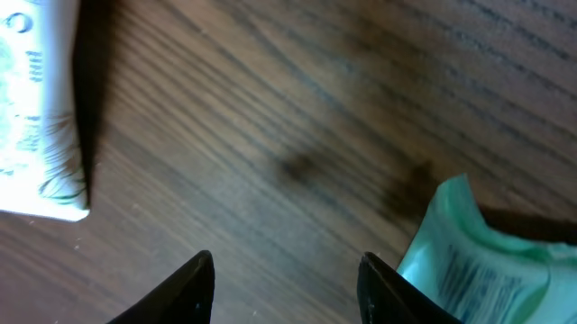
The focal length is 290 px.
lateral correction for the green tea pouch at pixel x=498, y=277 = right
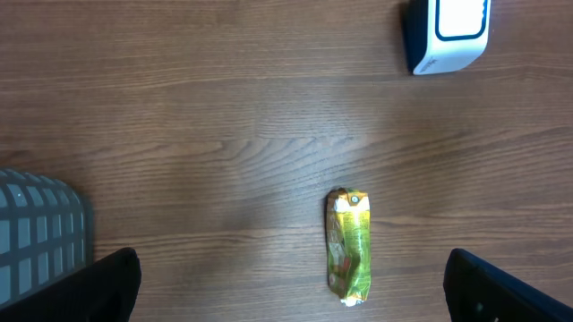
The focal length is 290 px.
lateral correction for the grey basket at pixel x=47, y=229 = left
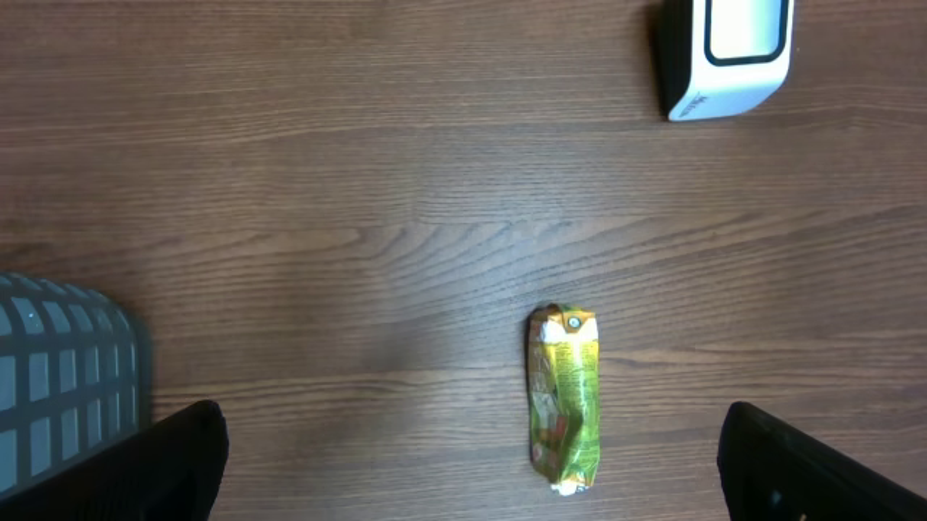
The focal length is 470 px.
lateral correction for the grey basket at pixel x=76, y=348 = left
